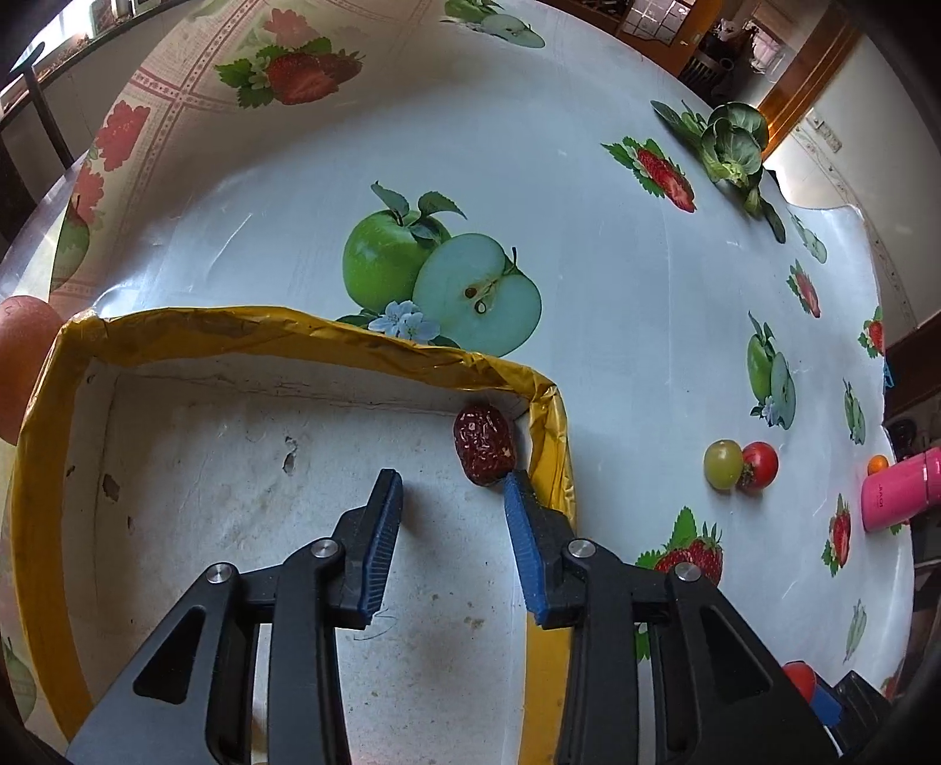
Query: Is it untrue that the wrinkled dark red date is not right of the green grape at column 723, row 463?
Result: no
Query: One person says the wrinkled dark red date is left of the green grape at column 723, row 463 in the camera view; another says right. Which word did the correct person use: right or left?
Result: left
